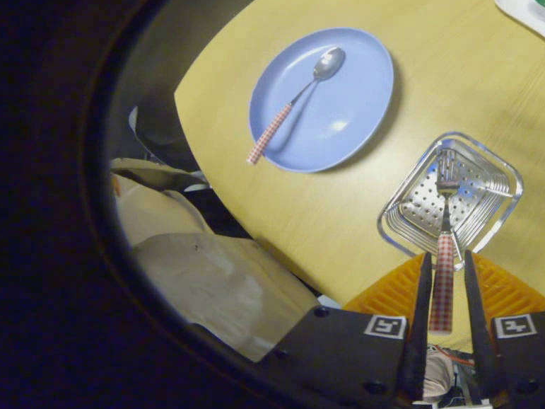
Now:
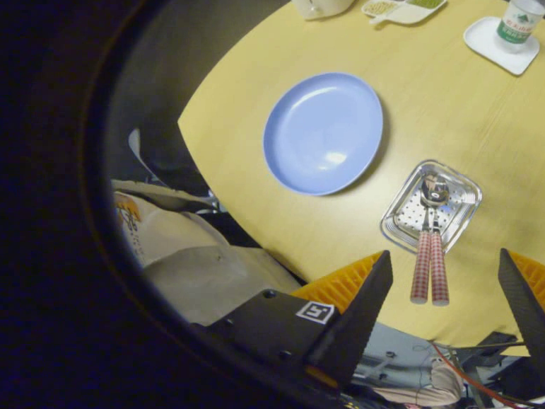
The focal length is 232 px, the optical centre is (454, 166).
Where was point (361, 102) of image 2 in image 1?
[370, 62]
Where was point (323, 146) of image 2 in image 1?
[320, 111]
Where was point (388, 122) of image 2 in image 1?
[400, 85]
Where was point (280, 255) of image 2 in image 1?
[270, 245]
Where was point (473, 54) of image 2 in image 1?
[505, 17]
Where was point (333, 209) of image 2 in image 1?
[326, 190]
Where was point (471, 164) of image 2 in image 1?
[500, 142]
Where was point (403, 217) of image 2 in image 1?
[411, 205]
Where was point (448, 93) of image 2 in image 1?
[476, 57]
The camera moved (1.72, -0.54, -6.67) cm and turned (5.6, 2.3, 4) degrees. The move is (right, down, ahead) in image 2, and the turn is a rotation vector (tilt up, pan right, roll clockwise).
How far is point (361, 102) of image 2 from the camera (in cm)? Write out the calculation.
Same point in image 1: (370, 62)
Lens distortion: too large to triangulate
Depth ≈ 32.9 cm
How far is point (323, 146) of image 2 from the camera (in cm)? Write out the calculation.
Same point in image 1: (320, 111)
Lens distortion: too large to triangulate
Depth ≈ 31.6 cm
